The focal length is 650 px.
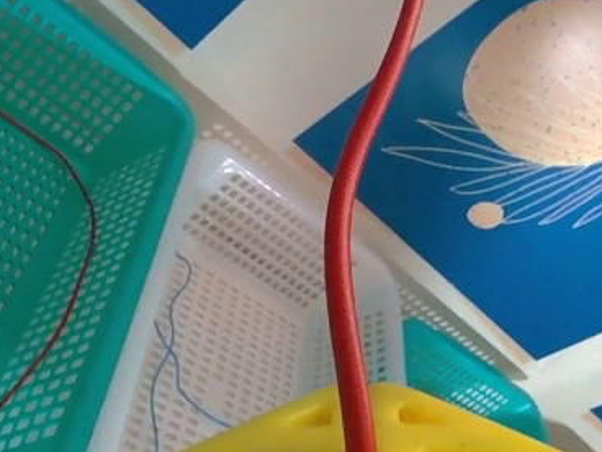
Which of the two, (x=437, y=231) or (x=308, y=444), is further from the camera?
(x=437, y=231)

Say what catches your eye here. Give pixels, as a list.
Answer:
- red cable (350, 161)

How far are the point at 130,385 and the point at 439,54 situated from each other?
13.70 inches

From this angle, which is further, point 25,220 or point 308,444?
point 25,220

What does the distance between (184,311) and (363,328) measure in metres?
0.178

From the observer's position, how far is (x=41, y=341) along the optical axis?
437 millimetres

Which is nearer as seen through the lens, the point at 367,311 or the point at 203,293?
the point at 203,293

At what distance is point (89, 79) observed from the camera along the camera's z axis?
1.756ft

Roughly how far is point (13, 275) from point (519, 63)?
0.428 m

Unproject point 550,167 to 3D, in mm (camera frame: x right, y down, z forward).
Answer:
(235, -54, 585)

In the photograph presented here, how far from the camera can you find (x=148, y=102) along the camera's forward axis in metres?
0.546

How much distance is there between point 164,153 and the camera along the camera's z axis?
0.531 metres

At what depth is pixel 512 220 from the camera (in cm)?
63.4

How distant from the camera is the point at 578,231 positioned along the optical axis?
63.1cm

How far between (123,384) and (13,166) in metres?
0.230

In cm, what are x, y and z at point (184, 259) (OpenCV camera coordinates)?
(-10.6, 3.0, 60.6)

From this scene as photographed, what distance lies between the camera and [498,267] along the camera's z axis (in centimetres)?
68.0

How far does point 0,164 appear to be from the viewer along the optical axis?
0.520 meters
